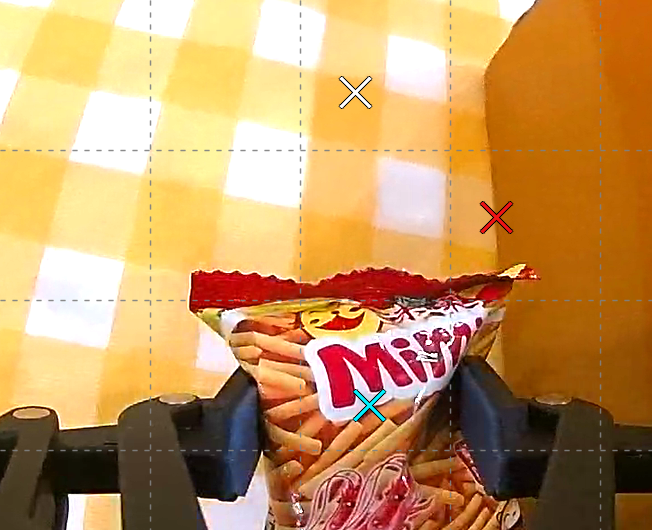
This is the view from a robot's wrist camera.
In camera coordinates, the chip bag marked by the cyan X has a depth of 4.9 inches.
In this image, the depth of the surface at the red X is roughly 9.9 inches.
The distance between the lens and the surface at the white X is 10.1 inches.
